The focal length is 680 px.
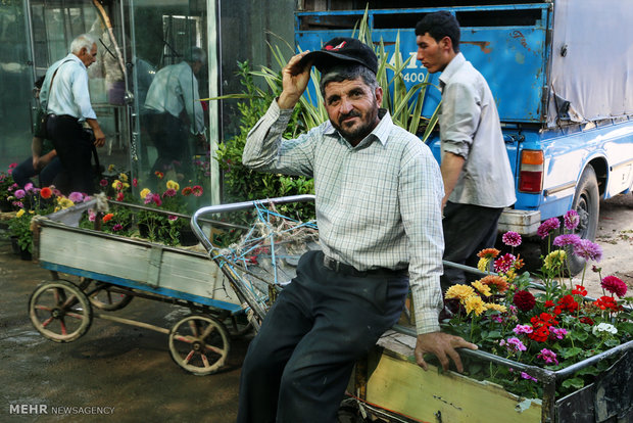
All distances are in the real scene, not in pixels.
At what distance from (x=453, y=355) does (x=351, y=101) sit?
41.5 inches

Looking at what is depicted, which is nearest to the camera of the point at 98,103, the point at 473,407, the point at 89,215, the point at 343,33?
the point at 473,407

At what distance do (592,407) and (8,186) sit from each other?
7446 millimetres

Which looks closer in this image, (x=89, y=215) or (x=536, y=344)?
(x=536, y=344)

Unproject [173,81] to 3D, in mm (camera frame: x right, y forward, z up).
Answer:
(-1442, 6812, 1309)

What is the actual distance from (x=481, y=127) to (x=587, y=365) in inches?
84.4

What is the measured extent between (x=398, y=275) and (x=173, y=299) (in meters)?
2.10

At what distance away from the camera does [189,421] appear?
3.79 meters

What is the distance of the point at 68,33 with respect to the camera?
30.7 ft

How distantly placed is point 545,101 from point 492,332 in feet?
10.4

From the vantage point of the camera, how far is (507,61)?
527cm

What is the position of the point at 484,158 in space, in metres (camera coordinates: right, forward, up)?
(1.00, 4.02, 0.31)

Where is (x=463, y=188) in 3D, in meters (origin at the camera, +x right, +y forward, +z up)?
(0.88, 4.09, 0.14)

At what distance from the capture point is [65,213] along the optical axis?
4.80 m

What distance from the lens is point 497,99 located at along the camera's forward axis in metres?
5.33

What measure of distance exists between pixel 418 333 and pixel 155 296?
2386 millimetres

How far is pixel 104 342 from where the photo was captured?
482 centimetres

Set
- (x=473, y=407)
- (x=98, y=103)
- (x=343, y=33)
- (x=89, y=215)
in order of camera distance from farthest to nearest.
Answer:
(x=98, y=103)
(x=343, y=33)
(x=89, y=215)
(x=473, y=407)

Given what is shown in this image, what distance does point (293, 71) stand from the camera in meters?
2.87

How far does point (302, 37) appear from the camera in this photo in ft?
21.0

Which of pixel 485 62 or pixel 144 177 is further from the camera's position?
pixel 144 177

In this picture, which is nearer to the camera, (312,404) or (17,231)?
(312,404)

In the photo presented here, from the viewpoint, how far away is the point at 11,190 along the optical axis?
7.62 m
